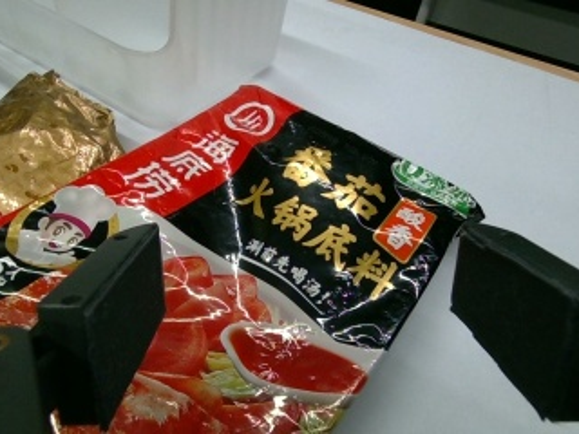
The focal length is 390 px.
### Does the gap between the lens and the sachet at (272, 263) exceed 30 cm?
no

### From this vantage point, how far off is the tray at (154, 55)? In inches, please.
roughly 7.7 in

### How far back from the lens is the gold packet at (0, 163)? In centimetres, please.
roughly 16.3 cm

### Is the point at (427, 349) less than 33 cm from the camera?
yes

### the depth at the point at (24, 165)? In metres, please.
roughly 0.167 m

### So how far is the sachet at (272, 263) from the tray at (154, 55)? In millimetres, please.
roughly 125 mm

